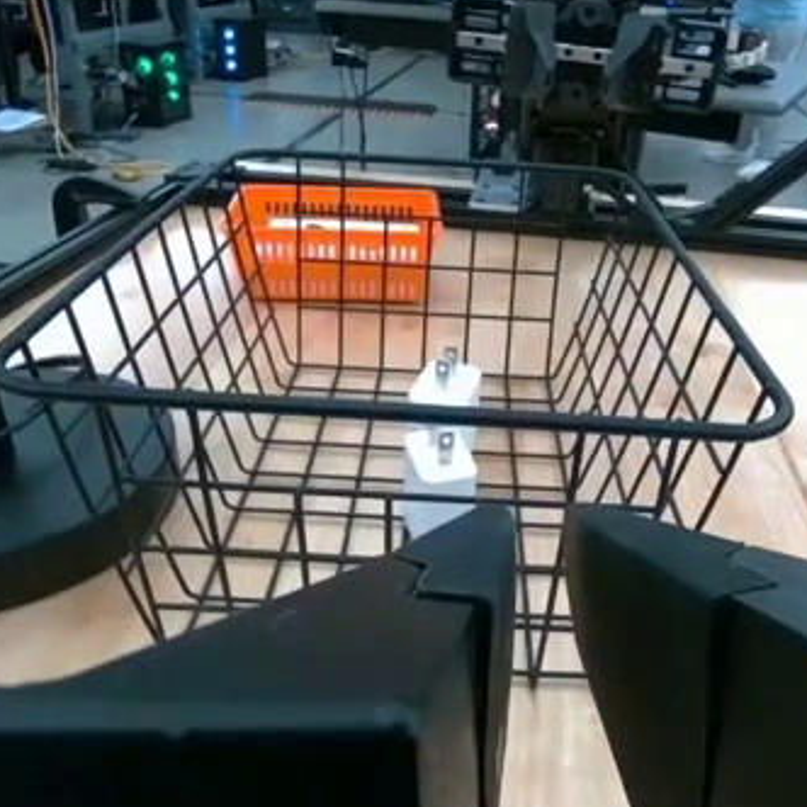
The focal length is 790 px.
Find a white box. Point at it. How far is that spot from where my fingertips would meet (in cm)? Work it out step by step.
Where the fingertips would meet: pixel (532, 532), depth ~ 11.0 cm
White box: pixel (438, 460), depth ~ 31.7 cm
Forward = object depth - fingertip depth = 31.7 - 11.0 = 20.7 cm
Right of the fingertips ~ -1.8 cm
Down from the fingertips ~ 0.7 cm
Total distance = sqrt(forward**2 + right**2 + down**2) = sqrt(20.7**2 + (-1.8)**2 + 0.7**2) = 20.8 cm
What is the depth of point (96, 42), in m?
4.066
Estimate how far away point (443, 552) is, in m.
0.083
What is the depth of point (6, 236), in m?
3.032
